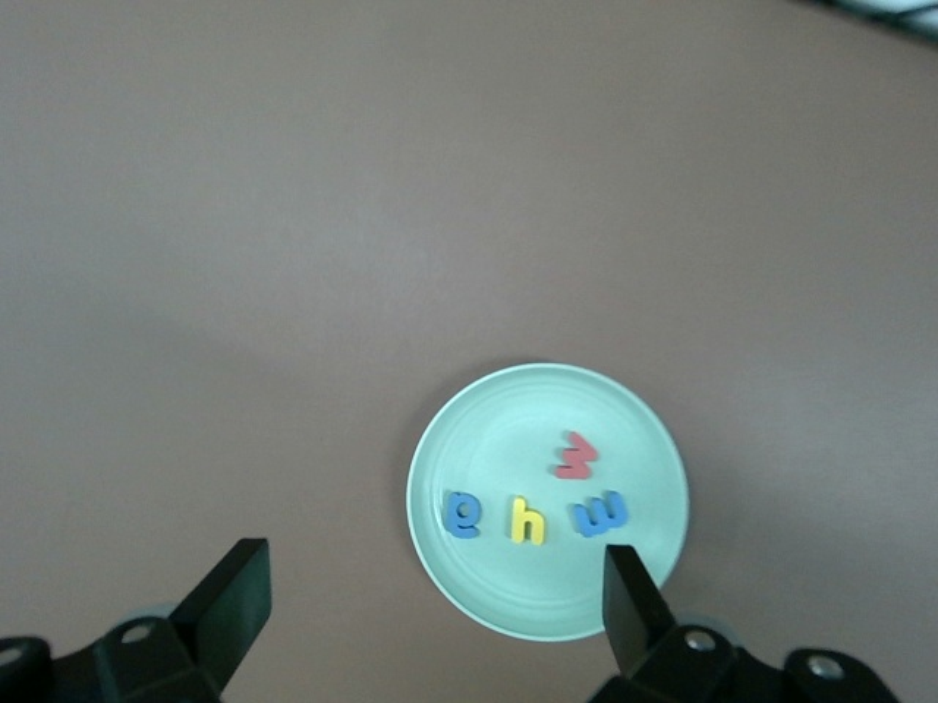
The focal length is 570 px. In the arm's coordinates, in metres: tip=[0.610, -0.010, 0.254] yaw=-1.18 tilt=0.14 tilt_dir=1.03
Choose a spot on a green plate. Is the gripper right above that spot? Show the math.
Green plate: pixel (499, 425)
Where the gripper would land: (490, 446)
Offset right in the image ≈ 0.006 m
Offset up in the image ≈ 0.016 m
Image right, in the arm's axes = (cos(yaw), sin(yaw)) = (cos(-1.18), sin(-1.18)) = (0.381, -0.925)
Image up, in the arm's axes = (-sin(yaw), cos(yaw)) = (0.925, 0.381)
Move = offset right × image right + offset up × image up = 0.006 × (0.381, -0.925) + 0.016 × (0.925, 0.381) = (0.017, 0.001) m
Target = tip + move = (0.610, -0.010) + (0.017, 0.001) = (0.627, -0.009) m
Length of the move = √(0.017² + 0.001²) = 0.017 m
Lined up (within 0.02 m)? 0.017 < 0.02, so yes
